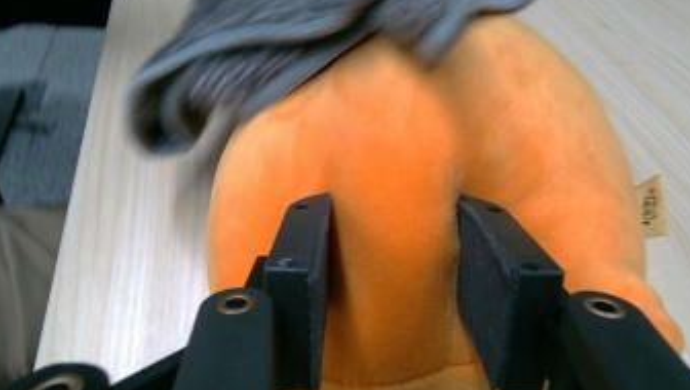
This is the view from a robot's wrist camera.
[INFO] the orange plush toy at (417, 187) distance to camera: 9.3 cm.
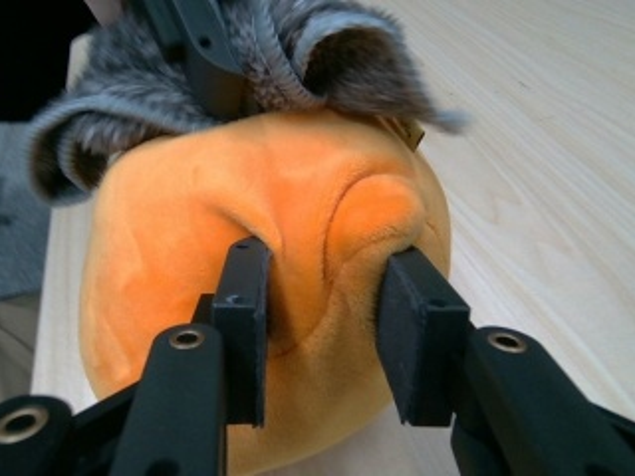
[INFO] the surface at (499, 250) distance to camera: 22.8 cm.
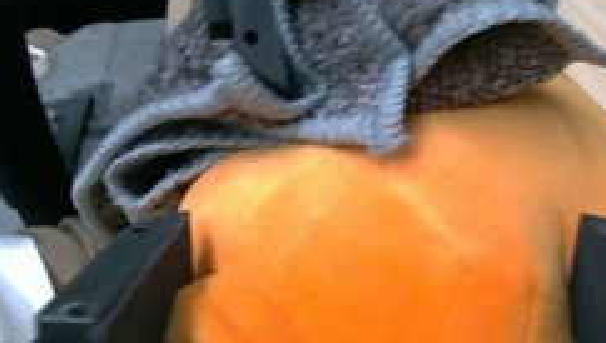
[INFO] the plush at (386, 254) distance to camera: 9.1 cm.
